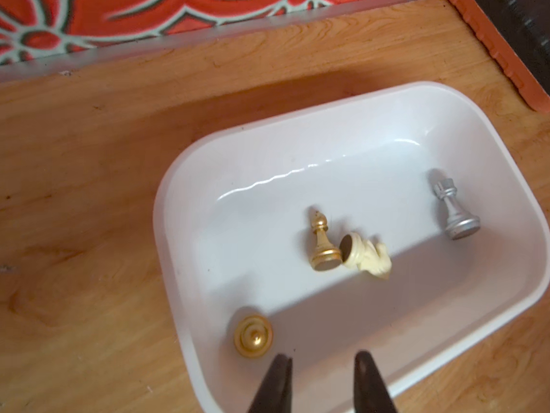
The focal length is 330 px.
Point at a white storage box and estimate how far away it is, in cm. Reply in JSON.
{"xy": [353, 129], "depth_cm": 26.1}
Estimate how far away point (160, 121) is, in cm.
26.3
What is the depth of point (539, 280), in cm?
21.6
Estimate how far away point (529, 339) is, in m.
0.269
